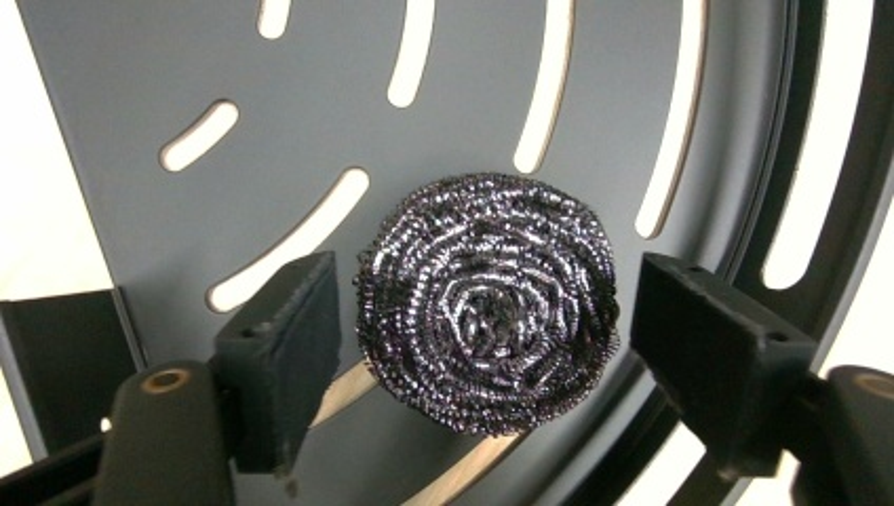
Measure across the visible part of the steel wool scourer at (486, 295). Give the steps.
Real size ≈ 5.7 cm
Opposite edges: (481, 173), (493, 434)
Apparent size = √((493 − 481)² + (434 − 173)²) = 261 px
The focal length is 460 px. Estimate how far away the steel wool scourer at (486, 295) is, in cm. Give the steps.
Depth = focal length × real size ÷ apparent size = 460 × 5.7 ÷ 261 = 10.0 cm
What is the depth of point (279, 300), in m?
0.08
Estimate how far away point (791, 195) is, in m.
0.14
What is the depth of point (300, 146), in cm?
13.0
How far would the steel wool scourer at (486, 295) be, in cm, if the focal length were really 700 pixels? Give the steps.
Depth = focal length × real size ÷ apparent size = 700 × 5.7 ÷ 261 = 15.3 cm
